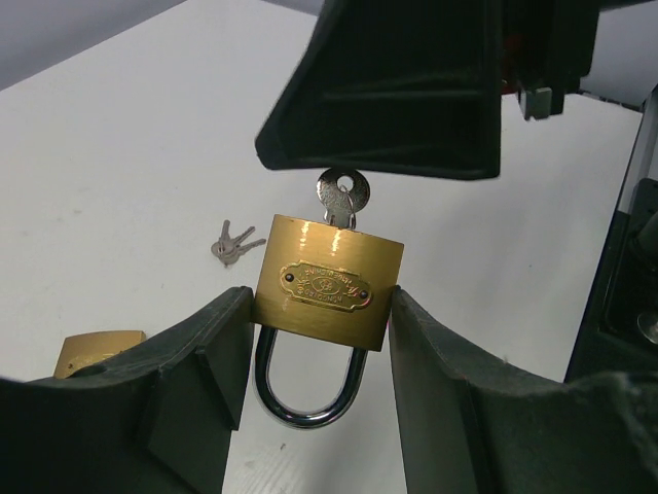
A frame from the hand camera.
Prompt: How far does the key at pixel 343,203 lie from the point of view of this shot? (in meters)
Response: The depth is 0.144 m.

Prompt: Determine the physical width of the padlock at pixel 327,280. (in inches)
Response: 1.8 in or so.

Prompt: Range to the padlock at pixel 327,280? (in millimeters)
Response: I'd estimate 135 mm.

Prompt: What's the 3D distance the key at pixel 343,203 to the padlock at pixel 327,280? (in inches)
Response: 1.1 in or so.

